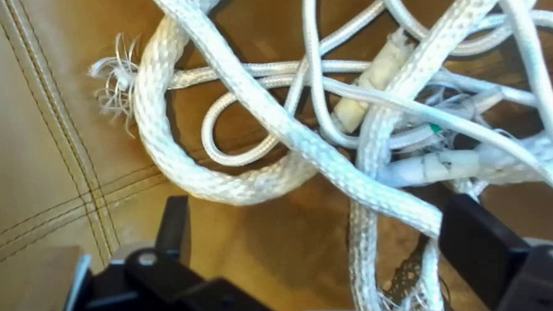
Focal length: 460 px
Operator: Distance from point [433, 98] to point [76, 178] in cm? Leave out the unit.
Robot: 19.5
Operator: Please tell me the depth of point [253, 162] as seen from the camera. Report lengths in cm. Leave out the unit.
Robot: 26.3
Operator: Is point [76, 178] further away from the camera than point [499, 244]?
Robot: yes
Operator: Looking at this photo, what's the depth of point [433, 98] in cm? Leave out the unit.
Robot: 23.6
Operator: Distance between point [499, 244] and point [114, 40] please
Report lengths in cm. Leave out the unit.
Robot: 20.8
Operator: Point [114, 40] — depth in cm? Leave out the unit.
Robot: 24.8
